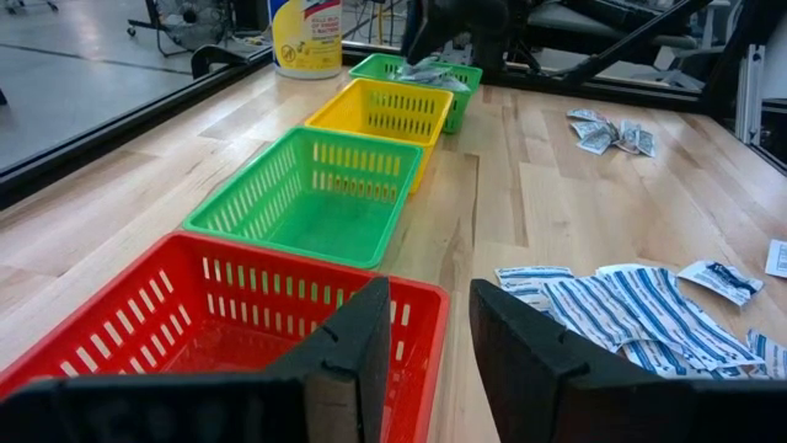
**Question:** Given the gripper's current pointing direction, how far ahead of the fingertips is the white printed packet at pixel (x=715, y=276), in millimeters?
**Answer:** approx. 197 millimeters

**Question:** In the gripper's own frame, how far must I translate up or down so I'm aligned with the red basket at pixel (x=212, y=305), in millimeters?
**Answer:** 81 millimeters down

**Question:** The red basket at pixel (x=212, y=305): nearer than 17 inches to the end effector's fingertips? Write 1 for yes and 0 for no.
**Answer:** 1

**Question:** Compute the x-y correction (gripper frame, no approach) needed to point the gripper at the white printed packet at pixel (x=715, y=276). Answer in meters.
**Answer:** 0.253 meters to the right, then 0.095 meters down

